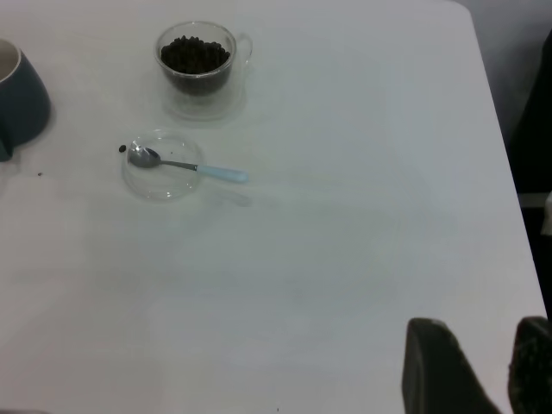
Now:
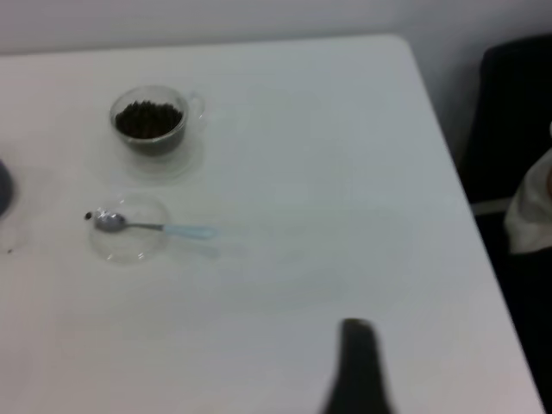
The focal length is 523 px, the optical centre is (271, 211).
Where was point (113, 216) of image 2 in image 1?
[147, 152]
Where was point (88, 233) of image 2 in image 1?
[120, 166]
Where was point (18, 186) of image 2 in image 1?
[54, 111]
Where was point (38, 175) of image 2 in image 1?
[75, 102]
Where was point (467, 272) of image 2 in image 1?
[509, 252]
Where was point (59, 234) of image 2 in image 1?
[91, 162]
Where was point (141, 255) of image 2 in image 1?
[169, 194]
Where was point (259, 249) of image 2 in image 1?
[293, 203]
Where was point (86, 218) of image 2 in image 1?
[120, 151]
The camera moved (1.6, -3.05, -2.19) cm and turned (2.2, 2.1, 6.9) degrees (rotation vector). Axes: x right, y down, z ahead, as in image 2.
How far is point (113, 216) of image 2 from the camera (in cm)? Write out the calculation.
Match in image 1: (147, 152)
Lens distortion: small
With the camera's turn undone = (147, 152) rotated by (-2.2, -2.1, -6.9) degrees = (122, 188)
Disparity in y = 188 - 216 = -28 px
Pixels from centre = 188 - 211 = -23 px
Depth = (focal length * move down - pixels from centre * move ahead) / disparity = (523 * (-3.05) - (-23) * (-2.19)) / (-28) = (-1595.15 - 50.37) / (-28) = -1645.52 / (-28) = 58.8 cm
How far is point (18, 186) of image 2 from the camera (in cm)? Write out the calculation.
Match in image 1: (54, 111)
Lens distortion: small
With the camera's turn undone = (54, 111) rotated by (-2.2, -2.1, -6.9) degrees = (23, 158)
Disparity in y = 158 - 186 = -28 px
Pixels from centre = 158 - 211 = -53 px
Depth = (focal length * move down - pixels from centre * move ahead) / disparity = (523 * (-3.05) - (-53) * (-2.19)) / (-28) = (-1595.15 - 116.07) / (-28) = -1711.22 / (-28) = 61.1 cm
